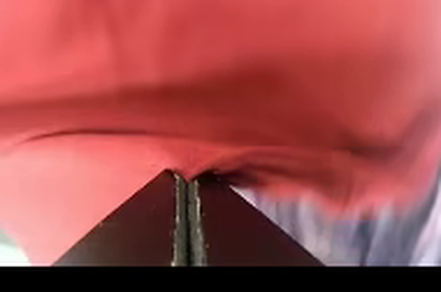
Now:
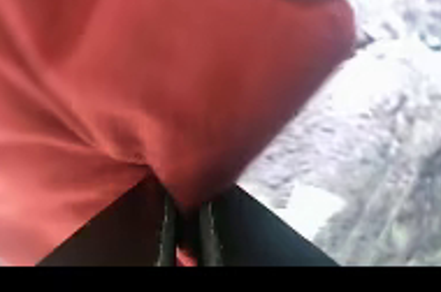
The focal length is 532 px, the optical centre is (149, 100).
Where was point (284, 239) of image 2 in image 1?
on the gripper
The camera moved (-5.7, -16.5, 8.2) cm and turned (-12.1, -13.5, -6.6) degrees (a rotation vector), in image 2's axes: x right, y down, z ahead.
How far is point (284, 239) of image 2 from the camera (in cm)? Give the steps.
Same point in image 1: it moves with the camera, so can't triangulate
Depth by eye ≈ 11.1 cm
